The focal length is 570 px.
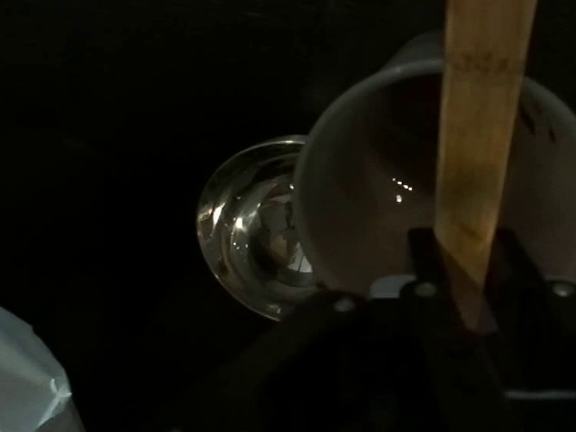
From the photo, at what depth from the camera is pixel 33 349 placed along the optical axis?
22.6 centimetres

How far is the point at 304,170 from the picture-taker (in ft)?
0.604

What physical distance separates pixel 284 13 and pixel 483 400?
11.35 inches

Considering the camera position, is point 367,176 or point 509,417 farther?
point 367,176

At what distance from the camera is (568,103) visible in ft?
1.022

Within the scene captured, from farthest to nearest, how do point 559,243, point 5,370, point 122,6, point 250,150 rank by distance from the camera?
point 122,6 > point 250,150 > point 5,370 > point 559,243

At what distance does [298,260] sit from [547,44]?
0.191 m

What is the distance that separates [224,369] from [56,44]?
33.1 centimetres

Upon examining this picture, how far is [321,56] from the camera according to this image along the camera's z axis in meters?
0.335

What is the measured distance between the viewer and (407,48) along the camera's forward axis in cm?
28.8

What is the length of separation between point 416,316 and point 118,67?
311 mm

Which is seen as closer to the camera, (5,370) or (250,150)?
(5,370)

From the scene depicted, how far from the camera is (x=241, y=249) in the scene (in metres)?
0.344

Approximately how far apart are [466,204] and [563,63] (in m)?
0.213

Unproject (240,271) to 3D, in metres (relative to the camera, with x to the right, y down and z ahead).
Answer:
(-0.028, 0.033, 0.345)

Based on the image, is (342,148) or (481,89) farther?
(342,148)

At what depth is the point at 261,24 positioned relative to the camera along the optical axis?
336mm

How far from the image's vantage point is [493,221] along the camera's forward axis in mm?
142

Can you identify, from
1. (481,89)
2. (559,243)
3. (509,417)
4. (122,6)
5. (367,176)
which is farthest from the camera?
(122,6)

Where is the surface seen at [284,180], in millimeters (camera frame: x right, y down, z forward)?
(-2, -22, 346)

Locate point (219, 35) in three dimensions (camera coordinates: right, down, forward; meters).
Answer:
(-0.040, -0.108, 0.345)

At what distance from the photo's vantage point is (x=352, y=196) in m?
0.232

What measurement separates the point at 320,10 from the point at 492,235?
0.720ft
